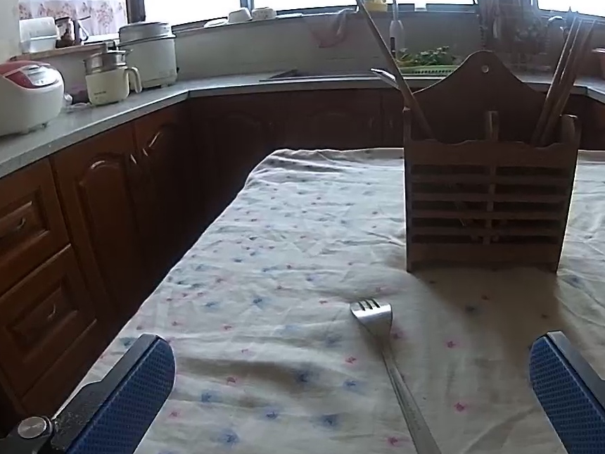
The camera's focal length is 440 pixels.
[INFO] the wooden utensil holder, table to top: 10.6 cm
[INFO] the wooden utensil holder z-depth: 34.5 cm
